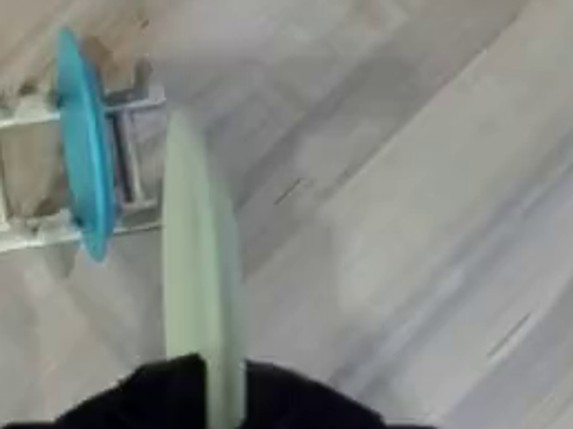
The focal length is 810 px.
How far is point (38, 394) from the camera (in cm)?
46.8
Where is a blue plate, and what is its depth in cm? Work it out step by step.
Location: (92, 170)
Endpoints: (70, 31), (102, 255)
Span in the image = sqrt((102 - 70)^2 + (255 - 31)^2) = 226 px
Actual span ≈ 10.2 cm
Depth = focal length * actual span / span in the image = 810 * 10.2 / 226 = 36.6 cm
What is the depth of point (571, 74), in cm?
49.2
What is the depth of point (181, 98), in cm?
47.0
